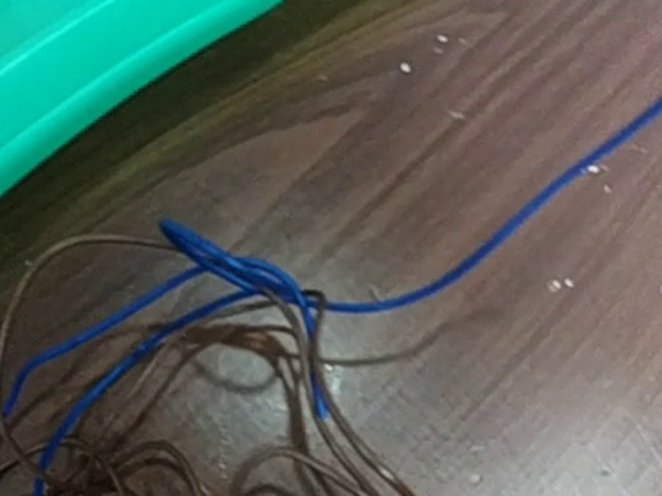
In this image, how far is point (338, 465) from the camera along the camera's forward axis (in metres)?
0.149

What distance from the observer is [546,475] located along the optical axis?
0.500ft

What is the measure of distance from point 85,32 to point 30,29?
0.069m

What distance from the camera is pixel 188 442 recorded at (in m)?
0.147

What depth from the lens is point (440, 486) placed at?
0.490ft

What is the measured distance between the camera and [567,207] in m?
0.186

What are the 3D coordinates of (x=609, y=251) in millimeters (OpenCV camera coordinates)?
(92, 1, 182)

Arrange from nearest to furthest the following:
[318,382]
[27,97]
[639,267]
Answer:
1. [27,97]
2. [318,382]
3. [639,267]

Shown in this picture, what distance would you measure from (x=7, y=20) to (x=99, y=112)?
0.085 m

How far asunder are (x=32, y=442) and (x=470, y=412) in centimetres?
12.1

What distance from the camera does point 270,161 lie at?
181 mm

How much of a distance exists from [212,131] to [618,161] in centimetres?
14.2

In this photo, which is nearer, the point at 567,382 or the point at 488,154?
the point at 567,382

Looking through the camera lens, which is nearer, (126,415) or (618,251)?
(126,415)

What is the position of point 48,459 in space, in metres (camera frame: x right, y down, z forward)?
(-0.076, 0.057, 0.141)

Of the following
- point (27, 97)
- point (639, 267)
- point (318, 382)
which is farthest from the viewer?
point (639, 267)

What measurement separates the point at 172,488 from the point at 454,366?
0.275 feet

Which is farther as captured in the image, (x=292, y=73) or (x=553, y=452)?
(x=292, y=73)

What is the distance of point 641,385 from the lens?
6.52 inches

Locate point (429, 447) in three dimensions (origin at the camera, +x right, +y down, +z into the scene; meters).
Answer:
(0.027, 0.054, 0.153)

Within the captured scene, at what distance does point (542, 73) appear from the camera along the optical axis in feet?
0.682

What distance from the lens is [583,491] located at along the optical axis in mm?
152

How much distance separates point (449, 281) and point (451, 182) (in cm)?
3.3
